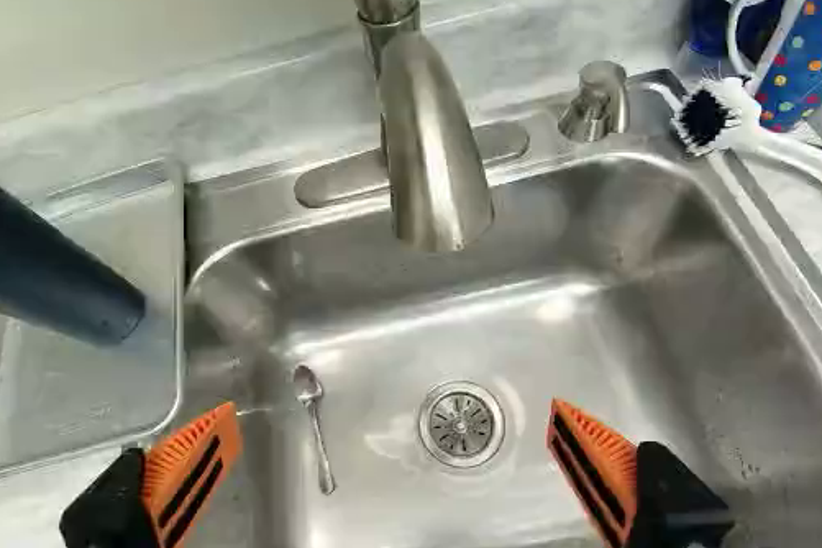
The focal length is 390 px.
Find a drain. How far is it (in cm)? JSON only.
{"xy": [460, 419], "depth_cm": 53.0}
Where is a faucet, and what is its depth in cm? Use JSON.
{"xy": [437, 179], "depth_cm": 18.1}
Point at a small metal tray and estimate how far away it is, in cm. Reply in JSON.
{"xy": [40, 397], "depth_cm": 37.7}
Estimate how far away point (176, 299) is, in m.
0.385
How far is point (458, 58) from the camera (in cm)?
41.3
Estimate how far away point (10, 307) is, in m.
0.297
